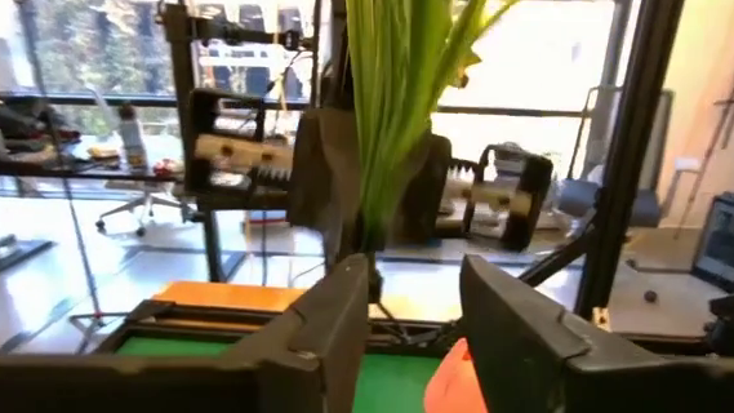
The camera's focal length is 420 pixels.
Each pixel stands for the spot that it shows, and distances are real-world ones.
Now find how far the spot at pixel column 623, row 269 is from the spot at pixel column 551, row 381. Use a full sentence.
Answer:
The real-world distance between the spot at pixel column 551, row 381 and the spot at pixel column 623, row 269 is approximately 3.08 meters.
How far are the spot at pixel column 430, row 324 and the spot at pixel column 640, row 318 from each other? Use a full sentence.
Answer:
The spot at pixel column 430, row 324 and the spot at pixel column 640, row 318 sit about 1.99 meters from each other.
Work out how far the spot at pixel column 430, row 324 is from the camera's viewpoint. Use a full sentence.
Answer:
From where the picture was taken, the spot at pixel column 430, row 324 is about 0.71 meters away.
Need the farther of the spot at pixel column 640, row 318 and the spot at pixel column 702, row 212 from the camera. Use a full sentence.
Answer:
Of the spot at pixel column 640, row 318 and the spot at pixel column 702, row 212, the one with the larger depth is the spot at pixel column 702, row 212.
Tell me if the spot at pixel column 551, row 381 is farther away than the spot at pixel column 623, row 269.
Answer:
nope
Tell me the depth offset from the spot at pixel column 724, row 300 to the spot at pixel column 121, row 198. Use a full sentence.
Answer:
In this image, the spot at pixel column 121, row 198 is behind the spot at pixel column 724, row 300 by roughly 2.78 meters.
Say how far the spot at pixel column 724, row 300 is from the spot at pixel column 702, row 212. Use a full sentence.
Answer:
The segment joining the spot at pixel column 724, row 300 and the spot at pixel column 702, row 212 has a length of 3.22 meters.
